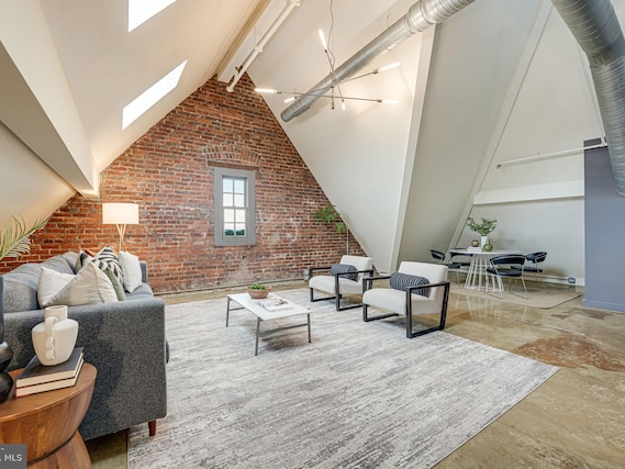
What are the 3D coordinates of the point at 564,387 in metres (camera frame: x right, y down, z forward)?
(1.84, 1.12, 2.24)

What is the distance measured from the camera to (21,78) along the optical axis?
1.09 meters

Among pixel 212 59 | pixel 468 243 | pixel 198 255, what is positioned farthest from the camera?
pixel 468 243

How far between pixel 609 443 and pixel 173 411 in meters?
2.53

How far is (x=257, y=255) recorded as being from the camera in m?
6.08

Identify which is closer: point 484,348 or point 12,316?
point 12,316

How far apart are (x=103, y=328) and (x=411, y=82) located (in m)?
4.00

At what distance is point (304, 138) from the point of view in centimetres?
615

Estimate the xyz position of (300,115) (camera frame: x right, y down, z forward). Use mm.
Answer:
(-244, -2291, 5706)

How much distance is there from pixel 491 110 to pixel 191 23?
14.4ft

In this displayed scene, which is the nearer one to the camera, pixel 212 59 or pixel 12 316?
pixel 12 316

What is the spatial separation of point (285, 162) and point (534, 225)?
205 inches

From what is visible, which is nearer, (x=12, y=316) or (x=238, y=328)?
(x=12, y=316)

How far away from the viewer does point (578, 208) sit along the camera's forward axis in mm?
5376

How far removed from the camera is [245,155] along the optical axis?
5.96 meters

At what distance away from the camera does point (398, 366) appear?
2517 mm

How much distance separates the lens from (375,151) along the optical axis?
498 centimetres

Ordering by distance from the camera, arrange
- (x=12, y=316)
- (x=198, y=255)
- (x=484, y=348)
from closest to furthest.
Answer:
(x=12, y=316)
(x=484, y=348)
(x=198, y=255)

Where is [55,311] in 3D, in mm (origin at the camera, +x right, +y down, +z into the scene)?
(-1127, 337, 1253)

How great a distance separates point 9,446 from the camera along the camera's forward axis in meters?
0.97

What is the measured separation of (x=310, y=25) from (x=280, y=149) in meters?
2.69

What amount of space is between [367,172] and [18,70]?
4.86 m

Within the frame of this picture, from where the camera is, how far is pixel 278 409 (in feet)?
6.25
